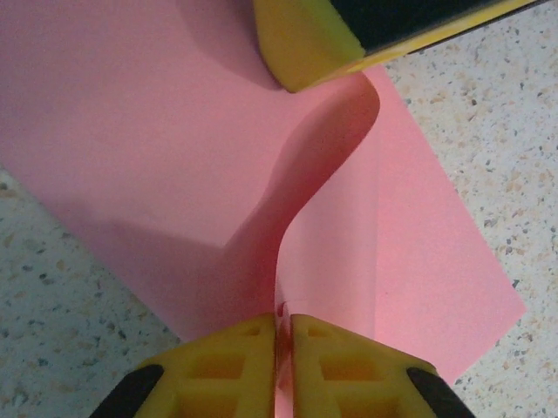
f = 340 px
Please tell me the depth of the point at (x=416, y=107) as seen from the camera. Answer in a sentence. I'd say 11.2 cm.
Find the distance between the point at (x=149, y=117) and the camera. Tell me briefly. Close to 9.2 cm.
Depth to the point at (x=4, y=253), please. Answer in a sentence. It's 8.6 cm away.
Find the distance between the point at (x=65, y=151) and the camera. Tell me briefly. Looks like 8.8 cm.
